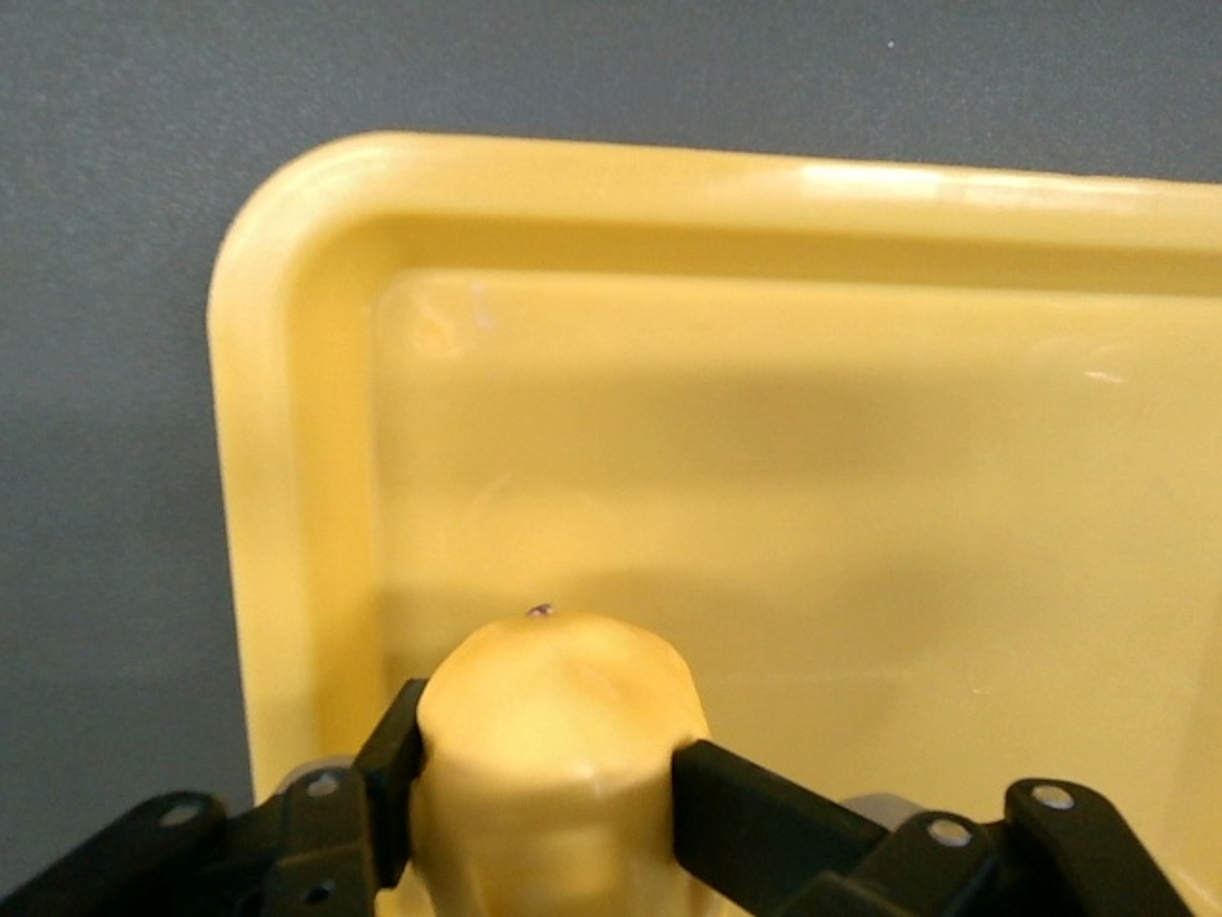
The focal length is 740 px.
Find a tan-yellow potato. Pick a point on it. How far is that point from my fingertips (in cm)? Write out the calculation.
Where the fingertips would meet: at (570, 746), depth ≈ 16.4 cm
Tan-yellow potato: at (556, 747), depth ≈ 12.5 cm
Ahead = object depth - fingertip depth = 12.5 - 16.4 = -3.9 cm
Right of the fingertips ≈ 0.0 cm
Down from the fingertips ≈ -1.5 cm
Total distance = √(ahead² + right² + down²) = √((-3.9)² + 0.0² + (-1.5)²) = 4.2 cm
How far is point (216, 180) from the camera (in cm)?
15.9
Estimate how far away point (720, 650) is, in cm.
20.2
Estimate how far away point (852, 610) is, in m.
0.20
